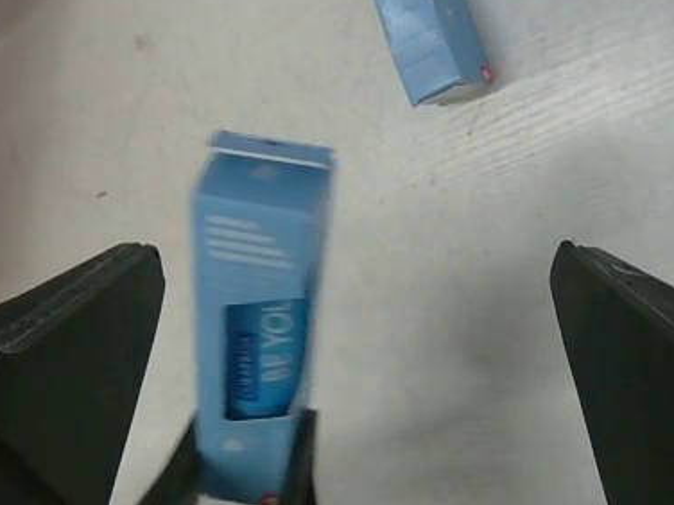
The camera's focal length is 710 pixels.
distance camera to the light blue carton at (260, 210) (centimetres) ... 20.9
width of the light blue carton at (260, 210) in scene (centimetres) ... 3.9
